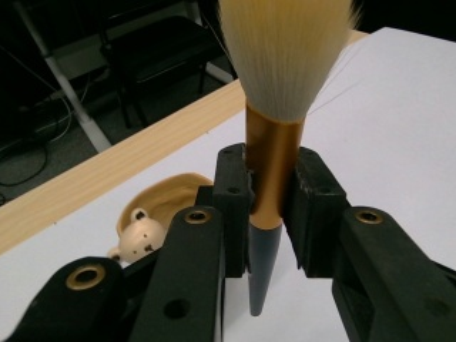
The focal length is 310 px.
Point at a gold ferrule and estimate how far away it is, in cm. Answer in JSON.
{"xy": [272, 137], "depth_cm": 8.4}
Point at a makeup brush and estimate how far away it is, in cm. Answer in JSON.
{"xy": [285, 34], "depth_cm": 6.4}
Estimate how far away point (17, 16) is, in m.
1.28
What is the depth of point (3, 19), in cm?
127.2
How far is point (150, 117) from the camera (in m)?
1.57
